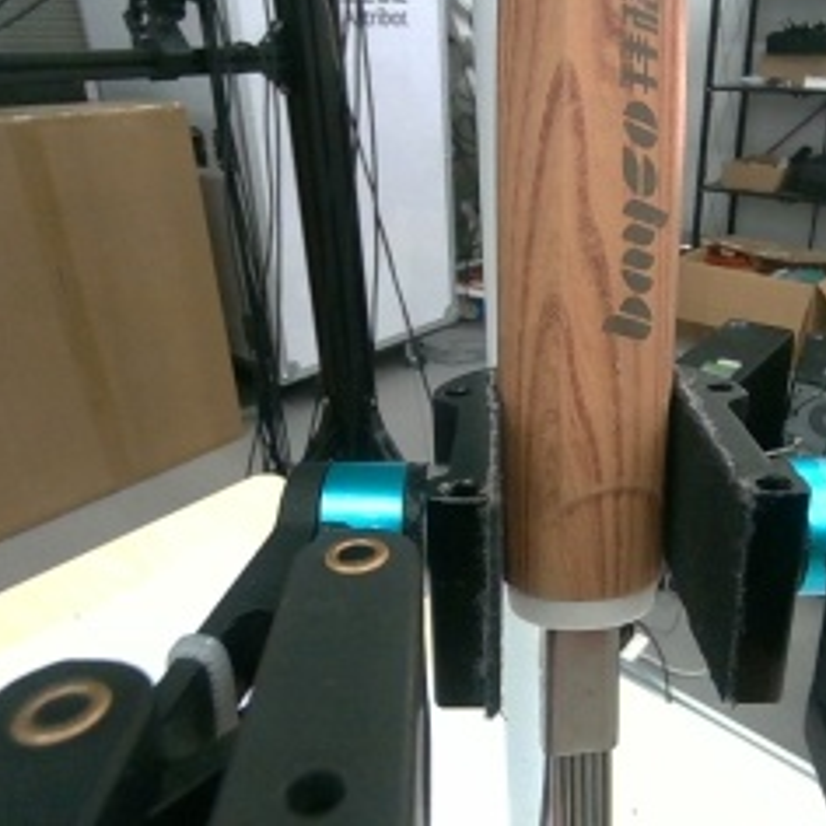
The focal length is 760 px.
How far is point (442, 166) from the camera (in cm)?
261.1
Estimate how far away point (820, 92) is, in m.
2.535
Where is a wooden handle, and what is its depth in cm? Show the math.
Position in the image: (589, 36)
Edges: (502, 292), (673, 294)
Size in the image = √((673 - 502)² + (294 - 292)²) = 171 px
Real size ≈ 2.1 cm
Depth = focal length × real size / size in the image = 760 × 2.1 / 171 = 9.3 cm
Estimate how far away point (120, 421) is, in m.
1.864
